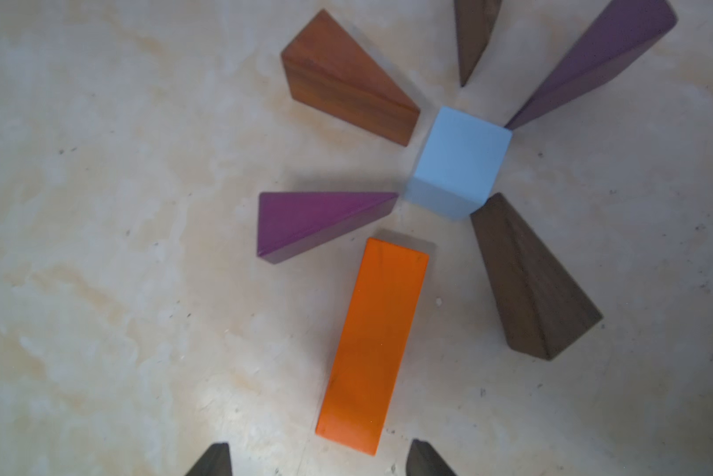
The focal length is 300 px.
Question: To aim at the light-blue cube, where should the TCP go, across and up or down? Answer in a sentence.
Answer: It needs 2.2 inches to the right and 2.9 inches up.

Question: Along the tool's pointing axis, how far past the tip is the light-blue cube? Tell me briefly.
Answer: 2.6 inches from the fingertips.

Question: Sighting down the gripper, is the orange bar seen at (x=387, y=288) within 0.8 inches of that line? Write 1 for yes and 0 for no.
Answer: 0

Question: How far ahead of your fingertips is the orange bar, counting only the way the gripper faces? Answer in a sentence.
Answer: I'd say 2.2 inches.

